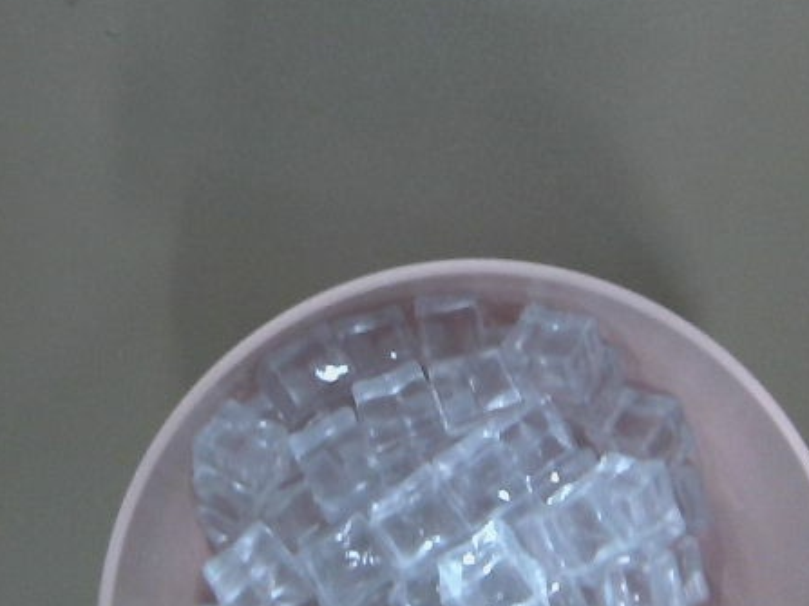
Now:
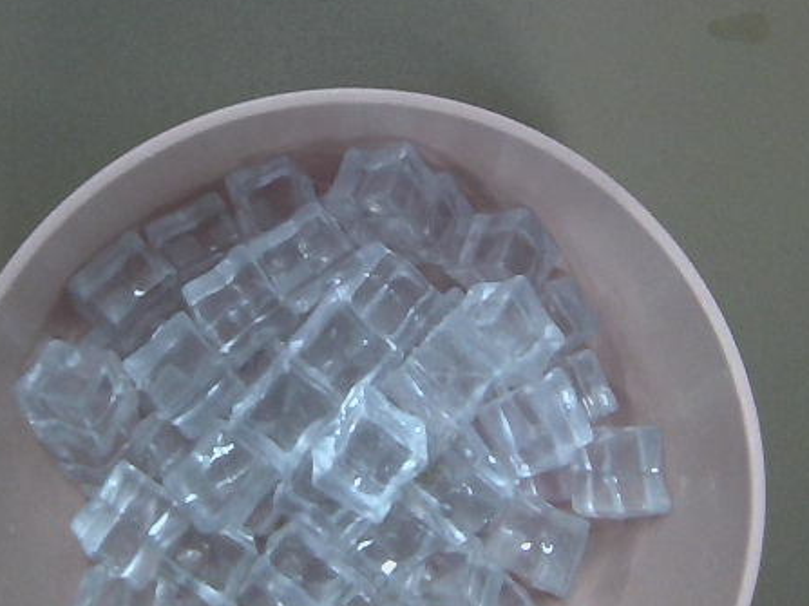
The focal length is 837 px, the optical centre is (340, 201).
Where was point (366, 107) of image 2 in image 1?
[579, 287]
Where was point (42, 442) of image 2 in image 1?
[193, 484]
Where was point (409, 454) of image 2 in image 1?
[530, 596]
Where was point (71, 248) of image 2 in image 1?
[283, 332]
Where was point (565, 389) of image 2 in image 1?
[672, 571]
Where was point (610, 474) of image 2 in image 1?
out of view
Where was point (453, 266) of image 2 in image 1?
[595, 431]
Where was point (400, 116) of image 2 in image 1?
[602, 299]
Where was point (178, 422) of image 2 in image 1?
[320, 503]
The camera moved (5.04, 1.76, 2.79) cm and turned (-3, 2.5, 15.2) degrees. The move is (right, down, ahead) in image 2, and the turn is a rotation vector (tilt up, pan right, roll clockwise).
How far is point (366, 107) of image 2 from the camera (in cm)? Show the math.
Match in image 1: (579, 287)
Lens distortion: small
Corrected for the turn = (579, 287) rotated by (3, -2.5, -15.2) degrees = (548, 183)
Shift in x = 548 − 366 = 182 px
Pixels from centre = 548 − 340 = 208 px
Depth = (focal length × move right − pixels from centre × move ahead) ÷ shift = (837 × 5.04 − 208 × 2.79) ÷ 182 = (4218.48 − 580.32) ÷ 182 = 3638.16 ÷ 182 = 20.0 cm
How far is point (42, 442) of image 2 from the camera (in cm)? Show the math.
Match in image 1: (193, 484)
Lens distortion: small
Corrected for the turn = (193, 484) rotated by (3, -2.5, -15.2) degrees = (231, 471)
Shift in x = 231 − 42 = 189 px
Pixels from centre = 231 − 340 = -109 px
Depth = (focal length × move right − pixels from centre × move ahead) ÷ shift = (837 × 5.04 − (-109) × 2.79) ÷ 189 = (4218.48 − (-304.11)) ÷ 189 = 4522.59 ÷ 189 = 23.9 cm
